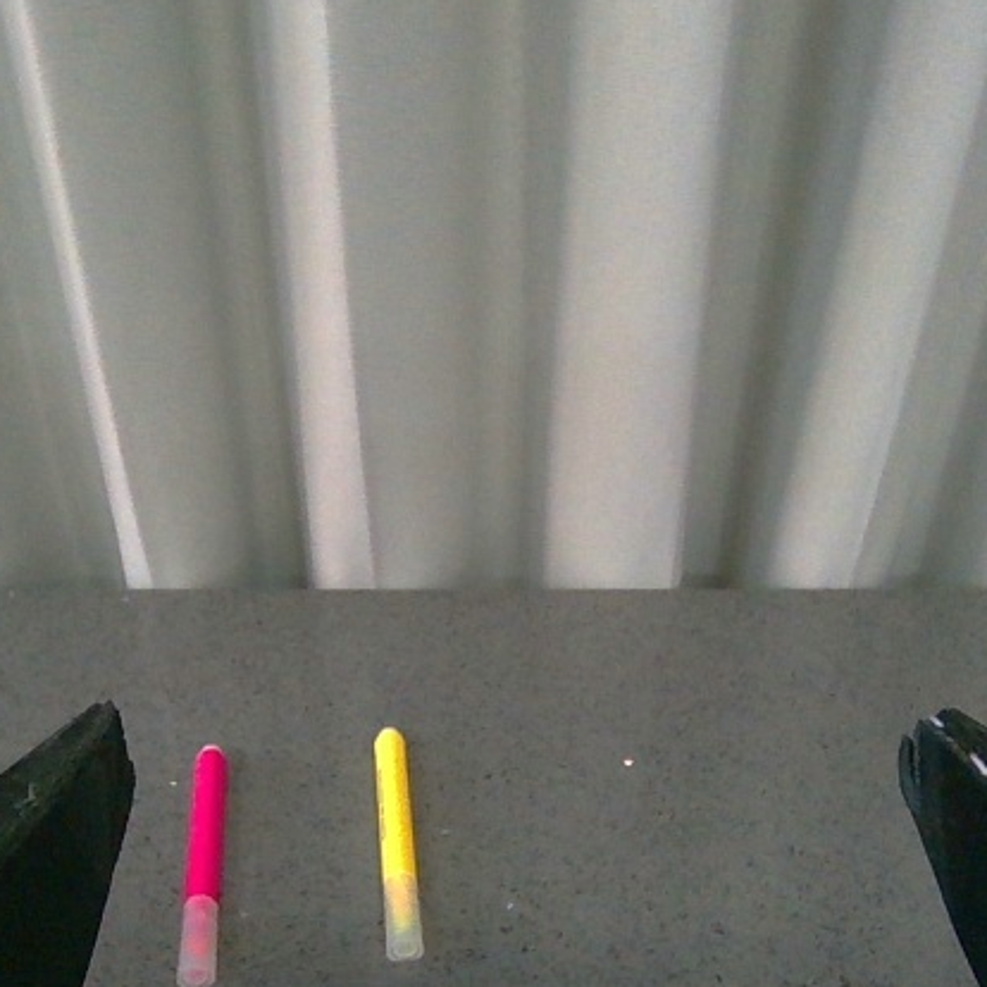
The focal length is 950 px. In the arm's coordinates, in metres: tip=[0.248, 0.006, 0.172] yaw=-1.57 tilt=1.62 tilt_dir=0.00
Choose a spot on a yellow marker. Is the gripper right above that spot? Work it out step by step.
Yellow marker: at (394, 821)
Spot straight below the gripper: below the picture
Offset right in the picture ≈ -0.031 m
Offset up in the picture ≈ 0.260 m
Picture right, in the arm's axes = (cos(yaw), sin(yaw)) = (cos(-1.57), sin(-1.57)) = (0.001, -1.000)
Picture up, in the arm's axes = (-sin(yaw), cos(yaw)) = (1.000, 0.001)
Move = offset right × picture right + offset up × picture up = -0.031 × (0.001, -1.000) + 0.260 × (1.000, 0.001) = (0.260, 0.031) m
Goal = tip + move = (0.248, 0.006) + (0.260, 0.031) = (0.508, 0.037) m
Length of the move = √(0.260² + 0.031²) = 0.262 m
Lined up (within 0.02 m)? 0.262 ≥ 0.02, so no
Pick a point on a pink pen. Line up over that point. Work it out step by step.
Pink pen: at (210, 780)
Spot straight below the gripper: below the picture
Offset right in the picture ≈ -0.124 m
Offset up in the picture ≈ 0.286 m
Picture right, in the arm's axes = (cos(yaw), sin(yaw)) = (cos(-1.57), sin(-1.57)) = (0.001, -1.000)
Picture up, in the arm's axes = (-sin(yaw), cos(yaw)) = (1.000, 0.001)
Move = offset right × picture right + offset up × picture up = -0.124 × (0.001, -1.000) + 0.286 × (1.000, 0.001) = (0.286, 0.124) m
Goal = tip + move = (0.248, 0.006) + (0.286, 0.124) = (0.534, 0.130) m
Length of the move = √(0.286² + 0.124²) = 0.312 m
Lined up before moving (within 0.02 m)? 0.312 ≥ 0.02, so no
